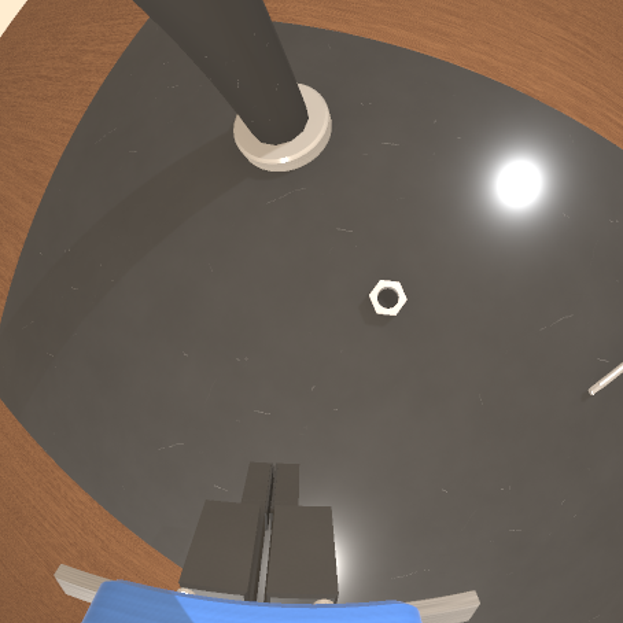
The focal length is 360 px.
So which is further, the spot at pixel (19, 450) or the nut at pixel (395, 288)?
spot at pixel (19, 450)

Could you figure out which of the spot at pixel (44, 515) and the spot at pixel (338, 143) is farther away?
spot at pixel (44, 515)

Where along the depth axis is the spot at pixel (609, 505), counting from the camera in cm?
23.3

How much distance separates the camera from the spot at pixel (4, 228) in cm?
160.6

